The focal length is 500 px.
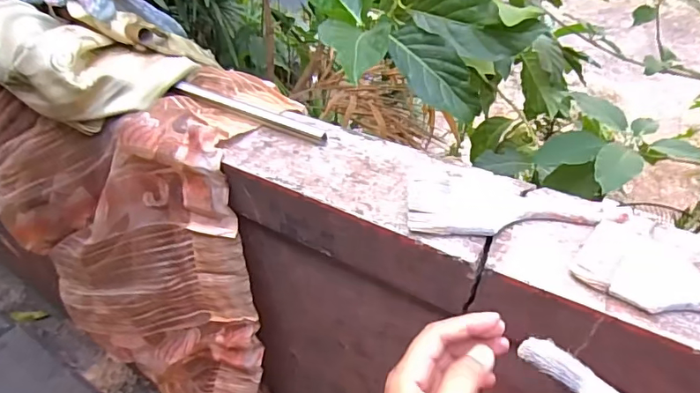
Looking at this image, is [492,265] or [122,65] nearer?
[492,265]

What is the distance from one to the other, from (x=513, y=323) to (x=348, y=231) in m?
0.186

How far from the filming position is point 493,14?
2.285 feet

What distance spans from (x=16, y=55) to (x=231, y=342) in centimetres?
48.4

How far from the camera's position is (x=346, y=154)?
0.591m

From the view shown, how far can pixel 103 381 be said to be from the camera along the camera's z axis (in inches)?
69.28

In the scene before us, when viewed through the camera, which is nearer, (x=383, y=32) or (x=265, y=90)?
(x=383, y=32)

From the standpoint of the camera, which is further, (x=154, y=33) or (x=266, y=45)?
(x=266, y=45)

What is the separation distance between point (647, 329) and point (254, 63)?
6.741 feet

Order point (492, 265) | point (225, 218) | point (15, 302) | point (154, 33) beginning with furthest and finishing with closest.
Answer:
point (15, 302) > point (154, 33) > point (225, 218) > point (492, 265)

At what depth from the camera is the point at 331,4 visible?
731mm

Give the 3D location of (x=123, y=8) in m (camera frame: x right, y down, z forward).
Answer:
(-0.337, -0.281, 0.743)

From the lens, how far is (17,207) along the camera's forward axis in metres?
0.796

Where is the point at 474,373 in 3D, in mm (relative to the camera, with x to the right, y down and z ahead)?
(79, 112, 315)

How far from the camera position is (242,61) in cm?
213.6

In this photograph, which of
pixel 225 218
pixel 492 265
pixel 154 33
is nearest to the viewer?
pixel 492 265

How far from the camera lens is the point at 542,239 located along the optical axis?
0.464 metres

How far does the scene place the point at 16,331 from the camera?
195.0 cm

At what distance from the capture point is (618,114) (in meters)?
0.984

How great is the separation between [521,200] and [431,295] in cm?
13.0

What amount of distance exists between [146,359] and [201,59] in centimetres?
49.0

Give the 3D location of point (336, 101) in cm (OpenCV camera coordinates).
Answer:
(-3.0, -21.0, 110.4)

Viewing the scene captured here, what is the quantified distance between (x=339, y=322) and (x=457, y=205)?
0.252 metres
